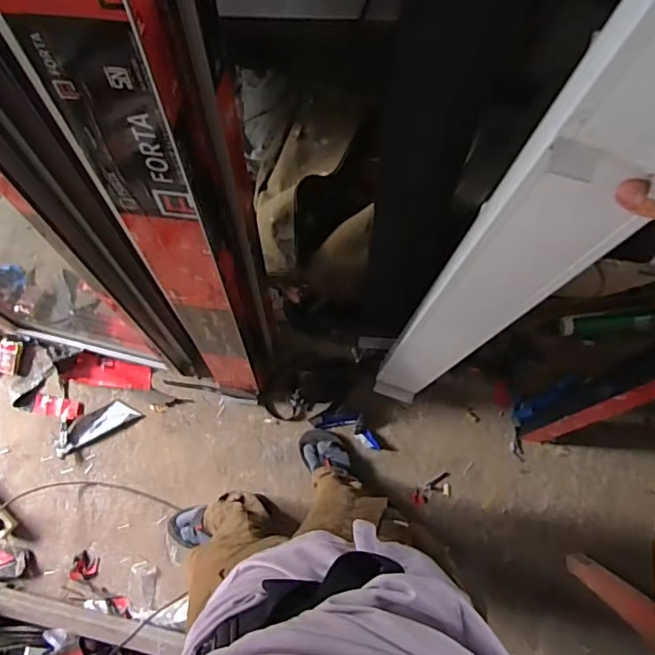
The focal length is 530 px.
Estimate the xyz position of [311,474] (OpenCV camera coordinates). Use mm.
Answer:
(-44, 375, 1307)

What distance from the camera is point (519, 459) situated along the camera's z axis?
1348 millimetres

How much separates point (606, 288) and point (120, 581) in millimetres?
1321

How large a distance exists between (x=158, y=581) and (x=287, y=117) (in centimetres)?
117.1

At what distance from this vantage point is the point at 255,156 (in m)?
1.296

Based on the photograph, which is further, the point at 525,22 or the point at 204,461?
the point at 204,461

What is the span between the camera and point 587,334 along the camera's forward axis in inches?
55.14

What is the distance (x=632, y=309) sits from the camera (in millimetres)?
1340

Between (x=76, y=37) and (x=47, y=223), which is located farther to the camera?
(x=47, y=223)

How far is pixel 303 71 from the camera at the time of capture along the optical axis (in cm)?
110.4

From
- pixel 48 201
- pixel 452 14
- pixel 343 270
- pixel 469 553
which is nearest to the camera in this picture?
pixel 452 14

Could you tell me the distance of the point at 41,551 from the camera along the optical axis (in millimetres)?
1287

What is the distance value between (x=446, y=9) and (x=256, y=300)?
609 millimetres

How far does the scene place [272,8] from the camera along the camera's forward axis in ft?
2.213

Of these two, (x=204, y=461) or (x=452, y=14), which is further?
(x=204, y=461)

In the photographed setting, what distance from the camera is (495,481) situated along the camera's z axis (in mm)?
1345

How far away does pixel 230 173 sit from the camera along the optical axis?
2.200ft

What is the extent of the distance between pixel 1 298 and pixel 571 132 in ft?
4.591

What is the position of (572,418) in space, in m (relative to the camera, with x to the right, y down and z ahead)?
(0.498, 0.195, 1.132)

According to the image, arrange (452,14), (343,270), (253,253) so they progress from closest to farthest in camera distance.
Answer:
(452,14) < (253,253) < (343,270)

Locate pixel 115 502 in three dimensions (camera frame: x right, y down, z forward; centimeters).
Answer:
(-56.7, 46.8, 130.9)

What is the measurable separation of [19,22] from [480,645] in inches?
22.09

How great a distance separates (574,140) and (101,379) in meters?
1.254
